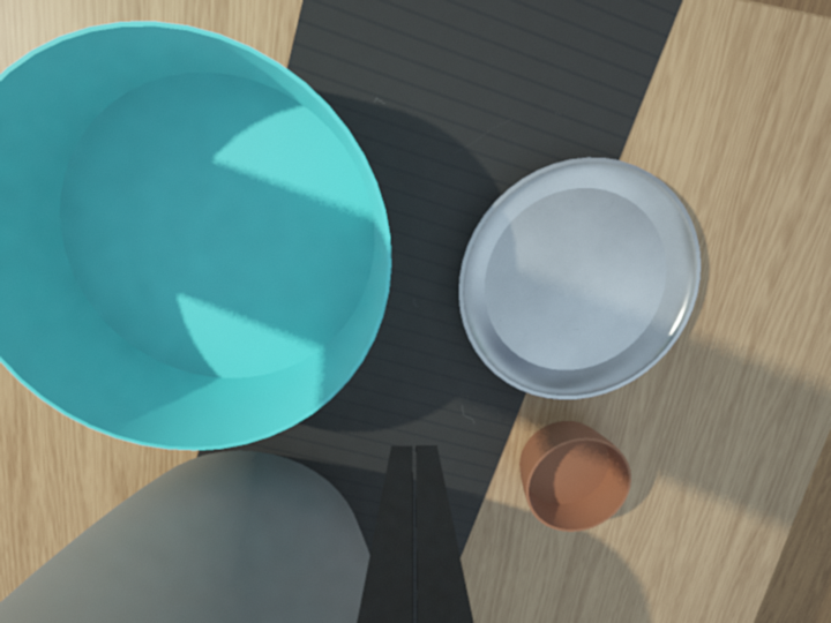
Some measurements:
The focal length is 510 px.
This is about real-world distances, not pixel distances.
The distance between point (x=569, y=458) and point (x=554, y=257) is 14.9 centimeters.
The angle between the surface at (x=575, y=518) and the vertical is 6°.
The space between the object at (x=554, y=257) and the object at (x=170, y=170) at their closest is 5.3 centimeters.
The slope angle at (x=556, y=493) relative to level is 0°.
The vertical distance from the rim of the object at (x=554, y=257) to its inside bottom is 0.9 centimeters.
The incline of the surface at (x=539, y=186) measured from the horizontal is 21°.
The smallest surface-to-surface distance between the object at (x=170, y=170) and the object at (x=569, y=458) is 15.0 centimeters.
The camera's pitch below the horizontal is 73°.
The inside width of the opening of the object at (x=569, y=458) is 7.1 centimeters.
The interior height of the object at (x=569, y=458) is 2.4 centimeters.
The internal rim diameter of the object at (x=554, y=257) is 15.6 centimeters.
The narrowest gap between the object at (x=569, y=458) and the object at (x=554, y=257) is 2.1 centimeters.
